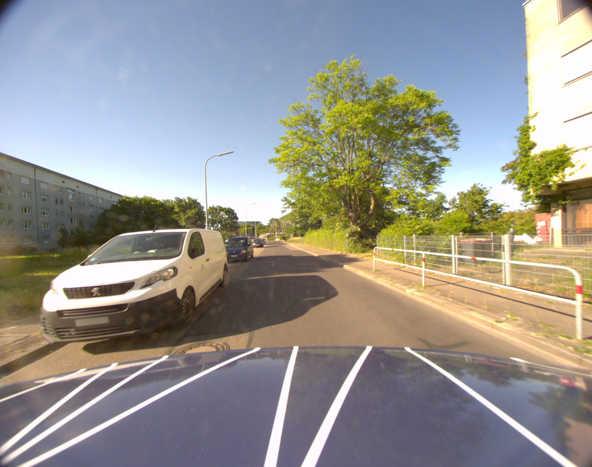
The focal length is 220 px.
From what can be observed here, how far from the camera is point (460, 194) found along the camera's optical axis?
39140 mm

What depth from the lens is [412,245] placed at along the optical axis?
9499 mm

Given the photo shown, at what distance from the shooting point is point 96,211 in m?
56.5

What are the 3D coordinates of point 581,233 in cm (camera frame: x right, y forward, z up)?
(1277, 968, 1)

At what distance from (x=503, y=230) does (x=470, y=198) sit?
267 inches

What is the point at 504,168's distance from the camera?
21.5 metres

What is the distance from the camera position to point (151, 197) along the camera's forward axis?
5630cm

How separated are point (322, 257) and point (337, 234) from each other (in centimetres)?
353

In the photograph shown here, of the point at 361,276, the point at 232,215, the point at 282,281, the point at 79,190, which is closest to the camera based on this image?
the point at 282,281

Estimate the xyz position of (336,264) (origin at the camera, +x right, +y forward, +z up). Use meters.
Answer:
(2.27, 12.27, -1.76)

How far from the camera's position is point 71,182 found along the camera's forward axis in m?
48.8

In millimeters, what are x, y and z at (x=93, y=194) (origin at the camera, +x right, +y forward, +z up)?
(-51794, 55809, 9817)

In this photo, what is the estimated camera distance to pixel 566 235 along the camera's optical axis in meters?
10.4

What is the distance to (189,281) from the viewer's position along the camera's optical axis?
13.6ft

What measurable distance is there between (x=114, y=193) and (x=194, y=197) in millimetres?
32905

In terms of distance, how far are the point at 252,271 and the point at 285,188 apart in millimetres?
10963

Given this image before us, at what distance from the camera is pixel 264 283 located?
7819mm

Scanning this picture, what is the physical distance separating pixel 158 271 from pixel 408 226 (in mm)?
9707

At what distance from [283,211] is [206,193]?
24.3m

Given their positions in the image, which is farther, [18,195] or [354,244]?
[18,195]

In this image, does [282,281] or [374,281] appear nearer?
[374,281]

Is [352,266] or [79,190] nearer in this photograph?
[352,266]

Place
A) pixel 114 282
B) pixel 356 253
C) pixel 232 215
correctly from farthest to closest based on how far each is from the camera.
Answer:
pixel 232 215 → pixel 356 253 → pixel 114 282
